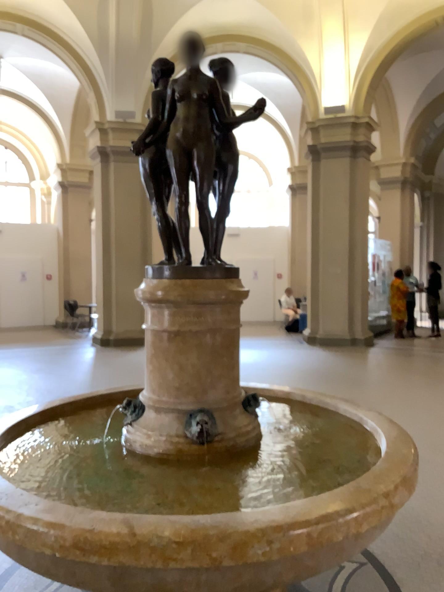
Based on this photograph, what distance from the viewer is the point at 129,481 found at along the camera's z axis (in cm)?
208

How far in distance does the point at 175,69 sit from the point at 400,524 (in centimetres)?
281

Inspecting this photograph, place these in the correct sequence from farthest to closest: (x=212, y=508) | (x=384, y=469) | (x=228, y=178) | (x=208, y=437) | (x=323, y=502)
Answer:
(x=228, y=178) > (x=208, y=437) > (x=212, y=508) > (x=384, y=469) > (x=323, y=502)

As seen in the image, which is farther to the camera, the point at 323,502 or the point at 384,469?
the point at 384,469

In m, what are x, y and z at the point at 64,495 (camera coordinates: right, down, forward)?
(-0.57, 0.72, 1.78)

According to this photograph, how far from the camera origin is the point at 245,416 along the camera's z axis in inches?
89.6

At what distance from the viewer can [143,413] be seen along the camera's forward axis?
2.23 meters

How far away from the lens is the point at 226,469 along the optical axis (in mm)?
2176

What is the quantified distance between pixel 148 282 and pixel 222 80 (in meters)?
1.04

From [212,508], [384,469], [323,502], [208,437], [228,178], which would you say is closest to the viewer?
[323,502]

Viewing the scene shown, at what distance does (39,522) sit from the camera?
1.46m

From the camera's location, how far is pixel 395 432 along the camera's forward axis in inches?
85.7

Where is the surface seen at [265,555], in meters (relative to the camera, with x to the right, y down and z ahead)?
(0.12, 0.75, 1.42)

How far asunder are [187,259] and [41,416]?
1172 millimetres

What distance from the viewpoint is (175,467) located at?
215cm

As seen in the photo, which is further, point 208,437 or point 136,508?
point 208,437

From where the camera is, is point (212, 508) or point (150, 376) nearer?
point (212, 508)

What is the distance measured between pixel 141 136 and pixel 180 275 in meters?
0.63

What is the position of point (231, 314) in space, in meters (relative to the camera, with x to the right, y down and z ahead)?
(0.04, 0.09, 2.19)

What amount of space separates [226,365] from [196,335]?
21cm

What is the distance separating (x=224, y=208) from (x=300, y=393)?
4.23 ft

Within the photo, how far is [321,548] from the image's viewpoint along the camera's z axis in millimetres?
1542

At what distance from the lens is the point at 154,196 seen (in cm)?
233
